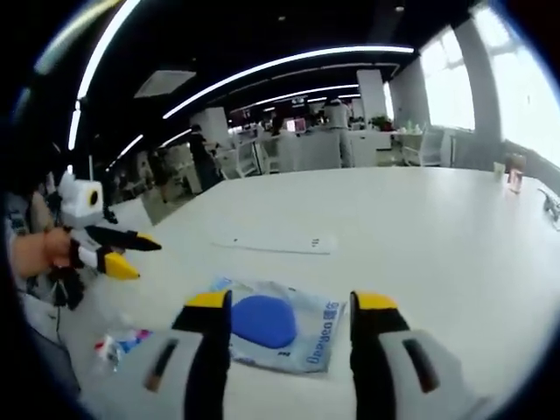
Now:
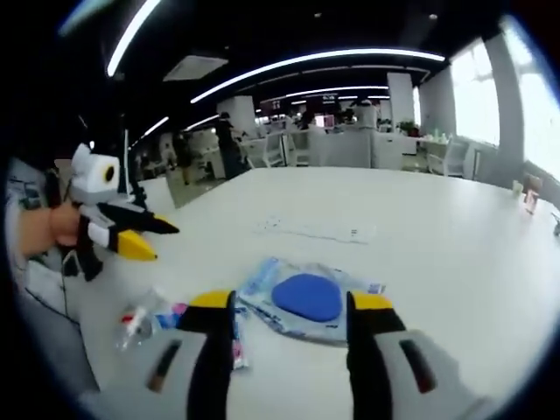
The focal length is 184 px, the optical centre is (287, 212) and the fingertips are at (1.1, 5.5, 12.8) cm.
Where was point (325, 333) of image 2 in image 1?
[276, 361]
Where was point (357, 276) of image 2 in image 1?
[312, 295]
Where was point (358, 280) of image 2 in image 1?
[312, 300]
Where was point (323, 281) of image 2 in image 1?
[275, 302]
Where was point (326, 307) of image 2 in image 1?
[279, 332]
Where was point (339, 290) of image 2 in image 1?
[293, 312]
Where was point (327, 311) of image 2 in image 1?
[280, 337]
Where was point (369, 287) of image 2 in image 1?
[326, 307]
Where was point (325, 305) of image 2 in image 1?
[277, 330]
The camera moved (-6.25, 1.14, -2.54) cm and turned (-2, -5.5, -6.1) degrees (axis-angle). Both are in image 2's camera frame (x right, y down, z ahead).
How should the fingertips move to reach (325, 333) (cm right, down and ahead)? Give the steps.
Same point in image 1: (276, 361)
Lens distortion: too large to triangulate
Depth ≈ 19.3 cm
Right of the camera ≈ 4.7 cm
Down from the camera ≈ 15.3 cm
Offset = (right, down, depth) − fingertips = (4.7, 15.3, 19.3) − (1.1, 5.5, 12.8) = (3.6, 9.8, 6.5) cm
Between the fingers? no
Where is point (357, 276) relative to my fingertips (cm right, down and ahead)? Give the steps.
Same point in image 1: (312, 295)
Lens distortion: too large to triangulate
Depth ≈ 28.4 cm
Right of the camera ≈ 11.8 cm
Down from the camera ≈ 10.9 cm
Offset = (right, down, depth) − fingertips = (11.8, 10.9, 28.4) − (1.1, 5.5, 12.8) = (10.7, 5.4, 15.6) cm
Between the fingers? no
